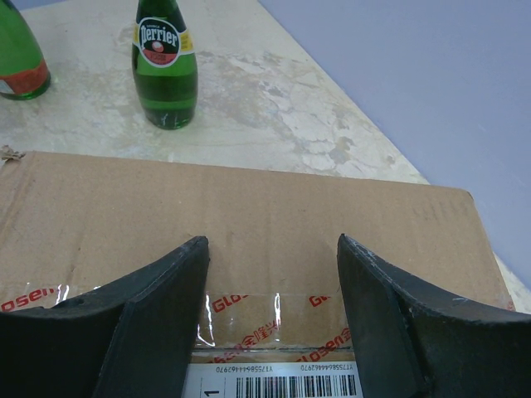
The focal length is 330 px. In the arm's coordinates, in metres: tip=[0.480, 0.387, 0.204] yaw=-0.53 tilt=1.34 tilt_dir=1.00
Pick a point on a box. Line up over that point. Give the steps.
Box: at (85, 220)
Going straight down, the gripper lands at: (267, 245)
Error right in the picture ~ -0.083 m
Error up in the picture ~ 0.008 m
Picture right, in the arm's axes = (cos(yaw), sin(yaw)) = (cos(-0.53), sin(-0.53)) = (0.863, -0.506)
Picture up, in the arm's axes = (-sin(yaw), cos(yaw)) = (0.506, 0.863)
Move = error right * picture right + error up * picture up = -0.083 * (0.863, -0.506) + 0.008 * (0.506, 0.863) = (-0.068, 0.049) m
Goal = tip + move = (0.480, 0.387) + (-0.068, 0.049) = (0.412, 0.436) m
Distance to move = sqrt((-0.068)**2 + 0.049**2) = 0.084 m
Lined up before the move (within 0.02 m)? 0.084 >= 0.02, so no
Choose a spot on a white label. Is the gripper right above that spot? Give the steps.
White label: at (299, 379)
Going straight down, the gripper lands at: (267, 245)
Error right in the picture ~ 0.013 m
Error up in the picture ~ -0.055 m
Picture right, in the arm's axes = (cos(yaw), sin(yaw)) = (cos(-0.53), sin(-0.53)) = (0.863, -0.506)
Picture up, in the arm's axes = (-sin(yaw), cos(yaw)) = (0.506, 0.863)
Move = error right * picture right + error up * picture up = 0.013 * (0.863, -0.506) + (-0.055) * (0.506, 0.863) = (-0.017, -0.054) m
Goal = tip + move = (0.480, 0.387) + (-0.017, -0.054) = (0.463, 0.333) m
Distance to move = sqrt((-0.017)**2 + (-0.054)**2) = 0.057 m
Lined up (within 0.02 m)? 0.057 >= 0.02, so no
